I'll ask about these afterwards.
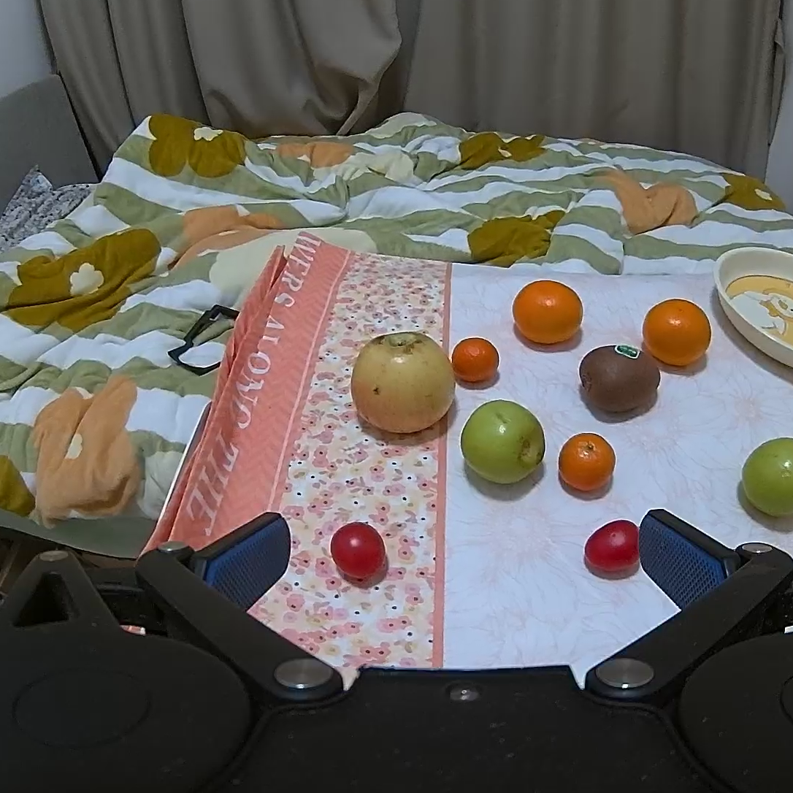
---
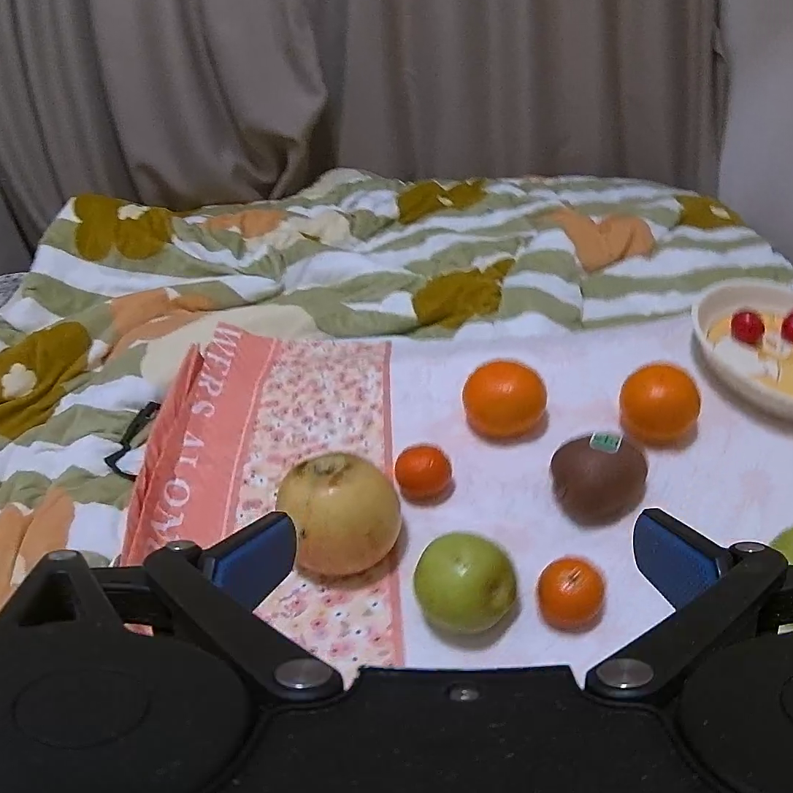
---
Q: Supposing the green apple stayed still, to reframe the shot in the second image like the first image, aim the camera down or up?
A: down
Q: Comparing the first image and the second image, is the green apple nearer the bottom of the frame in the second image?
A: yes
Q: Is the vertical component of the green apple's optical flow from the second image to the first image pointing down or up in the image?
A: up
